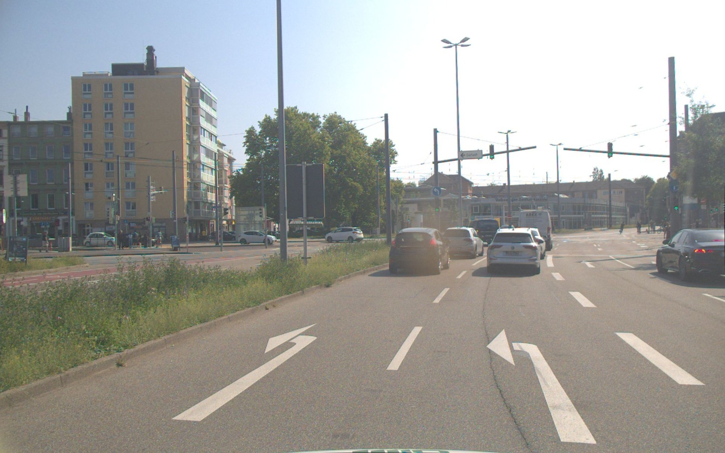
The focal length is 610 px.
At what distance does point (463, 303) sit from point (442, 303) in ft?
1.35

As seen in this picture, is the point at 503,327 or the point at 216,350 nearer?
the point at 216,350

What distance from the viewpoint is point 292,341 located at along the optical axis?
8.17m

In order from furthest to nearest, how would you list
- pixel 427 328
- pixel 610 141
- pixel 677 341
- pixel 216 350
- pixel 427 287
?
pixel 610 141 > pixel 427 287 > pixel 427 328 > pixel 677 341 > pixel 216 350

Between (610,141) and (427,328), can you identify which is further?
(610,141)

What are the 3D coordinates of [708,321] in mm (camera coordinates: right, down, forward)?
(5584, 1547, 10012)

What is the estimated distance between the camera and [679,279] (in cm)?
1746

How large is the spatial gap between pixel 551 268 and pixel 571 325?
12.4 m

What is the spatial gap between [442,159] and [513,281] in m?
21.4

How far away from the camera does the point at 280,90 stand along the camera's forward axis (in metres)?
16.5

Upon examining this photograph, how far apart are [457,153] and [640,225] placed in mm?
51558

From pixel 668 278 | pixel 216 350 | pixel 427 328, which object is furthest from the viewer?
pixel 668 278

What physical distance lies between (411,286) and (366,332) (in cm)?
656

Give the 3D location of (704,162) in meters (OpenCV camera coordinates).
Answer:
(14.82, -2.52, 26.88)

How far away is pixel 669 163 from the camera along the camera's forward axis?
3551cm

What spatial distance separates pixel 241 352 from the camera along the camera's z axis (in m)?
7.39

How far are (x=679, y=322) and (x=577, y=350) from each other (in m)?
3.31

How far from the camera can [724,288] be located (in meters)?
15.3

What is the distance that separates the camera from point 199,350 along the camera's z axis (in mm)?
7623

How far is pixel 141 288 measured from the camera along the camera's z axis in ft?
33.6

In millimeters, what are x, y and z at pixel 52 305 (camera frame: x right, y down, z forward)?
(-4547, 1140, 8783)

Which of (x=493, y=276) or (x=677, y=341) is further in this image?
(x=493, y=276)

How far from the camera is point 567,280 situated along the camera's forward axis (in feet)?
56.8
